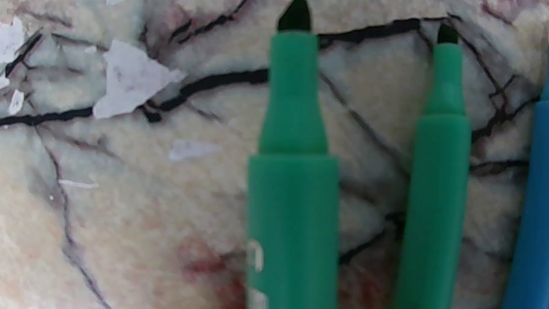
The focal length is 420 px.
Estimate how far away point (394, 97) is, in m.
0.109
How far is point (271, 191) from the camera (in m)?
0.061
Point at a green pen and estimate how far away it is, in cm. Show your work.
Pixel: (292, 172)
Endpoints: (247, 201), (338, 202)
Size in pixels = √((338 − 247)² + (202 − 201)²) = 91 px
Actual size ≈ 1.4 cm
Depth = focal length × actual size ÷ size in pixels = 420 × 1.4 ÷ 91 = 6.5 cm
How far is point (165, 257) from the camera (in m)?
0.096
